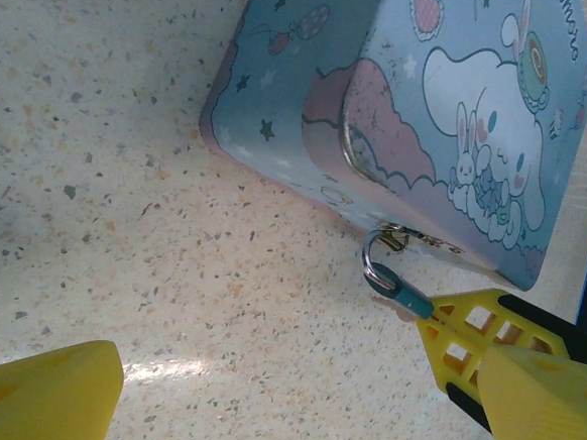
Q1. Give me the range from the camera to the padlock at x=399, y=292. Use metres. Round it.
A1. About 0.16 meters.

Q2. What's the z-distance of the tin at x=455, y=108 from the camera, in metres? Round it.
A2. About 0.12 meters.

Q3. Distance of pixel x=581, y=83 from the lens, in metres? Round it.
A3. About 0.19 meters.

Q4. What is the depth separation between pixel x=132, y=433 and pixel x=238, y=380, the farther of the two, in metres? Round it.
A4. About 0.03 meters.

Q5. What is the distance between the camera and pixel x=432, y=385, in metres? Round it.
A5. About 0.31 meters.

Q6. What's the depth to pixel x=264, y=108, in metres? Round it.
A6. About 0.11 meters.

